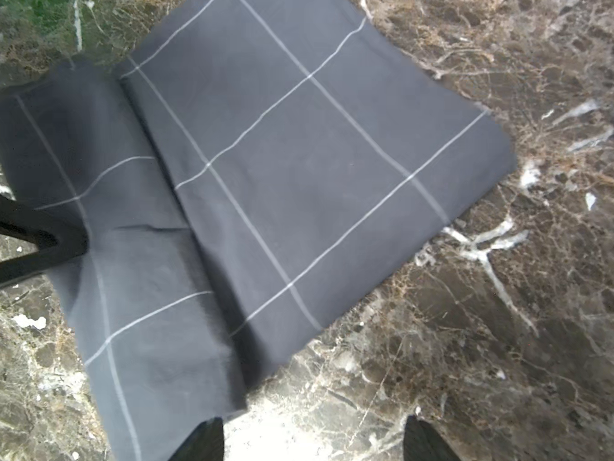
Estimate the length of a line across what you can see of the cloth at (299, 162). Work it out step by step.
True size ~ 24.5 cm
Edge pixels: (58, 292), (441, 87)
Apparent size = sqrt((441 - 58)**2 + (292 - 87)**2) = 434 px
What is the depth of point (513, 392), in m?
0.150
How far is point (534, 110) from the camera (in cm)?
17.0
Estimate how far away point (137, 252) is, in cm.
15.4
